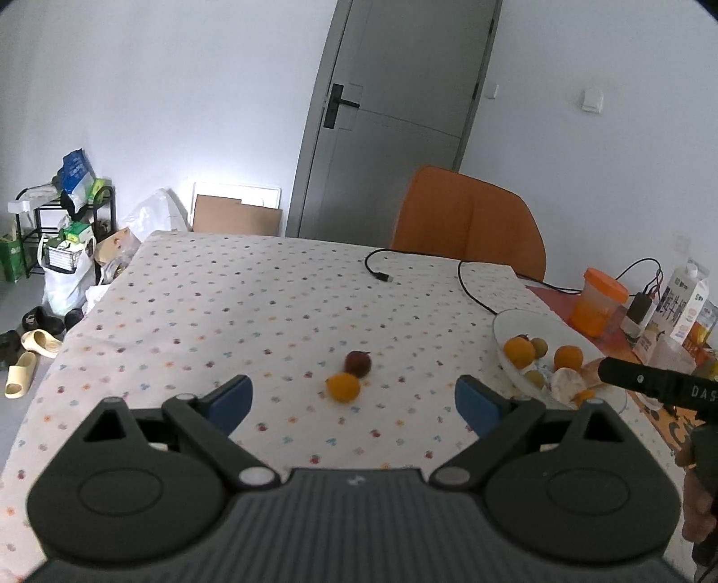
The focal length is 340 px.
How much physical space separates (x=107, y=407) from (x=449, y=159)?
1956 mm

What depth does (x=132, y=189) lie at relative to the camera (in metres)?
1.420

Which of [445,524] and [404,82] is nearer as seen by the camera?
[445,524]

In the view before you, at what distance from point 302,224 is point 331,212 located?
0.171 metres

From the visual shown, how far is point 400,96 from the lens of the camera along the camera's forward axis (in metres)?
1.496

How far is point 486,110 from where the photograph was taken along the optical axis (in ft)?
4.945

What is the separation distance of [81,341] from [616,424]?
37.8cm

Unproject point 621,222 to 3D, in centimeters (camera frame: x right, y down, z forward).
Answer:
(86.7, -25.4, 81.7)

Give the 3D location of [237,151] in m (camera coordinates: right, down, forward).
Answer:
(-0.599, -0.747, 1.489)

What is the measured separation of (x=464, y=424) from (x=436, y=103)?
1760 millimetres

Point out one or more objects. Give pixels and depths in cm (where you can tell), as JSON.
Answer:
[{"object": "milk carton", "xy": [687, 301]}, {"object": "dark red fruit", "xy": [358, 363], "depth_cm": 30.2}]

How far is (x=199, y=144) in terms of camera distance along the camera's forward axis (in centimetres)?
141.5

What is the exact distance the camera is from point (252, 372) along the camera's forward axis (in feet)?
0.911

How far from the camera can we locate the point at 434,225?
78.4 centimetres

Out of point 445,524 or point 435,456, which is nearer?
point 445,524

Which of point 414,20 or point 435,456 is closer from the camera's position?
point 435,456

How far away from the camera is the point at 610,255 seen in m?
0.869

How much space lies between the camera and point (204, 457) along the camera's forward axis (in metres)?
0.066
